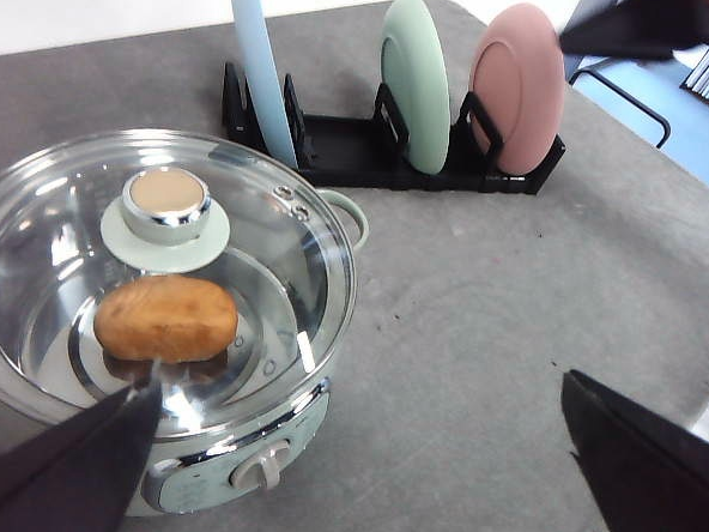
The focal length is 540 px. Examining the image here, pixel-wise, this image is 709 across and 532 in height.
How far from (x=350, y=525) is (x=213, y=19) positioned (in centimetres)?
72.8

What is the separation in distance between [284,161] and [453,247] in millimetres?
217

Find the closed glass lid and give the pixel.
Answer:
(151, 277)

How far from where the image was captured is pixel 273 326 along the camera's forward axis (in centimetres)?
45.9

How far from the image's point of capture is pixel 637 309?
0.633m

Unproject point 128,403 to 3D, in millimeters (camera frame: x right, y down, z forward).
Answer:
(-45, 28, 112)

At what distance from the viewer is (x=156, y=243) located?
309 mm

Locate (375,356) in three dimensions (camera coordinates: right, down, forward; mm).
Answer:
(20, 84, 506)

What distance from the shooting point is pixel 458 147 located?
2.417 ft

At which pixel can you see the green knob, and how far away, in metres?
[164, 201], 0.305 metres

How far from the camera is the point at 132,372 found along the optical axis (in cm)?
40.1

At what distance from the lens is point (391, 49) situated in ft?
1.995

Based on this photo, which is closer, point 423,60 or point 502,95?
point 423,60

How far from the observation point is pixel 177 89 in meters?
0.692

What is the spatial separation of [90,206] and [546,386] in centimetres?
43.0

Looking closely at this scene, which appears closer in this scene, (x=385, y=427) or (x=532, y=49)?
(x=385, y=427)

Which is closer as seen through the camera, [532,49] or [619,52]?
[619,52]

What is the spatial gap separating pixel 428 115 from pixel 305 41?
370mm

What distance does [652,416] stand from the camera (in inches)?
3.92
